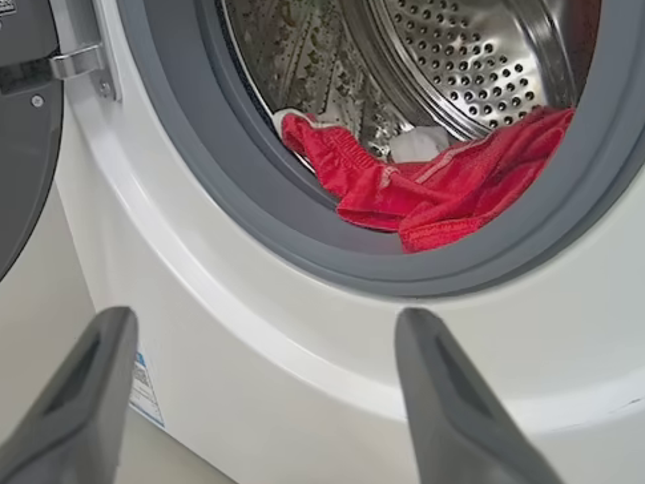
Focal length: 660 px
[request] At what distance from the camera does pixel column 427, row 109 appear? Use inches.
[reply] 25.2 in
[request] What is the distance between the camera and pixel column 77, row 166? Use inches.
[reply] 19.7 in
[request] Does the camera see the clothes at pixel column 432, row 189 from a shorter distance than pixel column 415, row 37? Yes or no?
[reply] yes
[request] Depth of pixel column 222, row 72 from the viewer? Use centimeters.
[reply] 45.6 cm
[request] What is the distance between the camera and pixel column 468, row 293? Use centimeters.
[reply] 35.0 cm
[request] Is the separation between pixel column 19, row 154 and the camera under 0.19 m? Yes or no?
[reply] no
